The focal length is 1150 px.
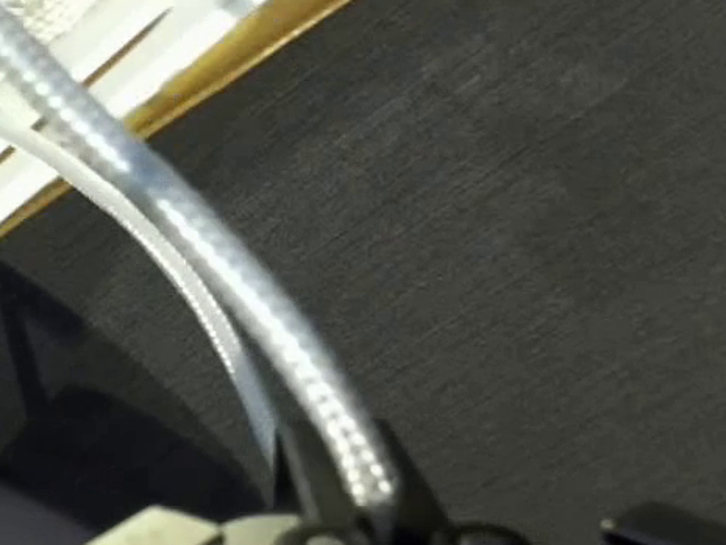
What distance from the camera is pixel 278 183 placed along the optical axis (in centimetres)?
134.8

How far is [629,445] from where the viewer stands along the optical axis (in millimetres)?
1542

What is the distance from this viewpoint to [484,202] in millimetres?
1384

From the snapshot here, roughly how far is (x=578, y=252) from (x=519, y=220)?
0.082 m

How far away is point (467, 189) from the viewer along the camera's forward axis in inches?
54.18

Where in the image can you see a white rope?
[228,256]

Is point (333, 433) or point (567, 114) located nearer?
point (333, 433)

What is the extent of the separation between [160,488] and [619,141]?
0.708 m

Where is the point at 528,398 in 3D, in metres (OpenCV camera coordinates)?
(0.203, 0.162, 1.497)

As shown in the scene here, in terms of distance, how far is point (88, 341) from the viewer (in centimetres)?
139.8

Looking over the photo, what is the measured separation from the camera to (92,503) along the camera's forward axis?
150.4cm

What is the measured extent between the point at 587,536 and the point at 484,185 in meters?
0.528

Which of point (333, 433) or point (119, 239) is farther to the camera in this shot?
point (119, 239)

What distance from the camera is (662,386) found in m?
1.509

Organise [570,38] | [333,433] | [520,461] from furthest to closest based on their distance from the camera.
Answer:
[520,461] > [570,38] > [333,433]

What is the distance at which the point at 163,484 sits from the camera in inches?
59.11

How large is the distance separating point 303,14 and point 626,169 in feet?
3.199

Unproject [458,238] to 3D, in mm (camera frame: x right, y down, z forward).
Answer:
(107, -38, 1401)
